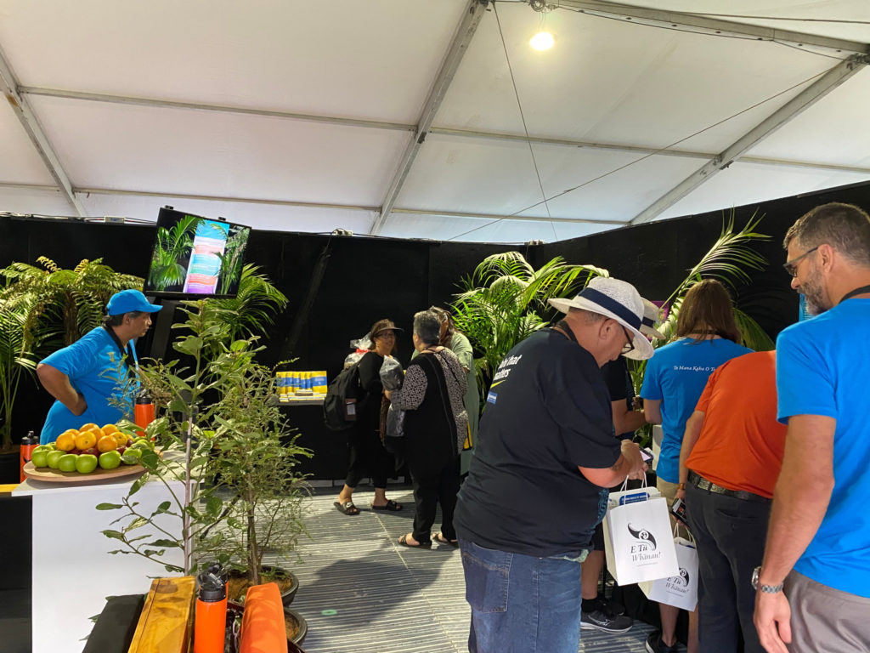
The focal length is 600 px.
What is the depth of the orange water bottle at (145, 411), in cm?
265.2
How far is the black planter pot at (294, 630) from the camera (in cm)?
283.4
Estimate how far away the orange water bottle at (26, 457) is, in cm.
301.8
